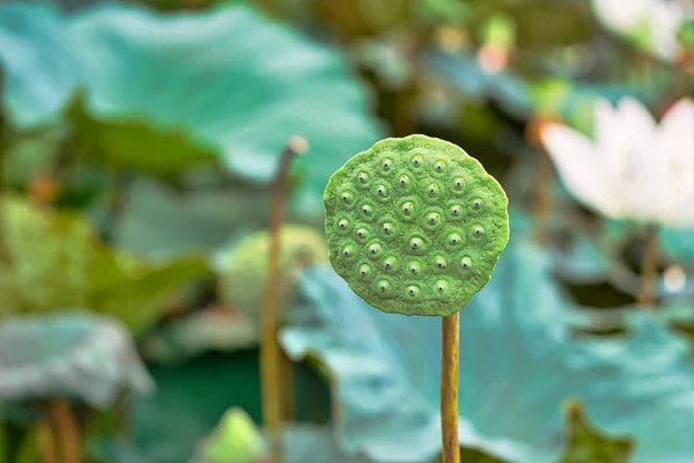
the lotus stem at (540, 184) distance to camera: 61 in
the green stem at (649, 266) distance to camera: 47 in
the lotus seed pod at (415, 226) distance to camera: 27 in
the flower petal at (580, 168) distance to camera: 46 in
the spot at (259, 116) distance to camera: 64 in
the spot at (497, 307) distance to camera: 45 in
